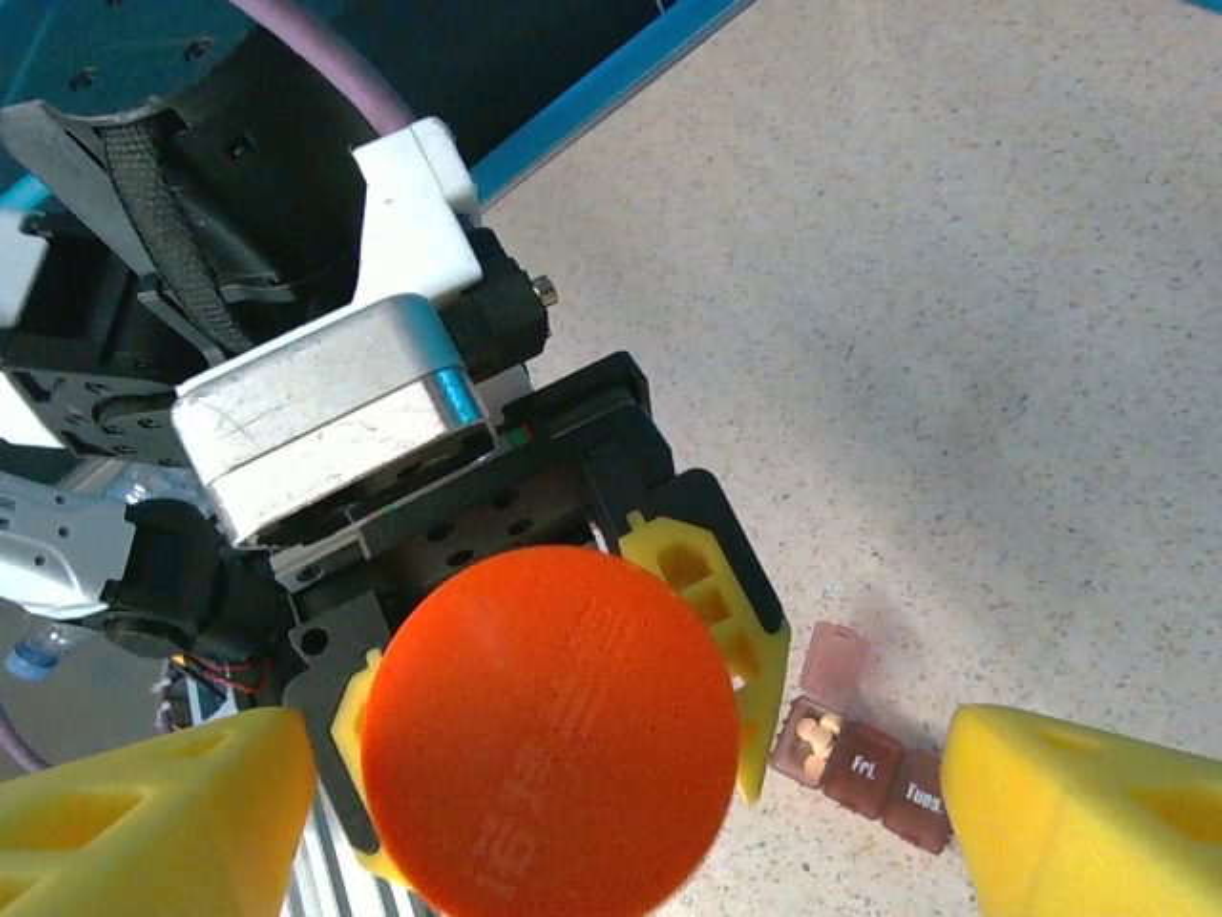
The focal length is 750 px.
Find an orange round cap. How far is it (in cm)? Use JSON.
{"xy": [548, 740], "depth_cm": 9.3}
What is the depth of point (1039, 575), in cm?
37.6
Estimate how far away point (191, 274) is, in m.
0.166
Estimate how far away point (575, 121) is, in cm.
68.1
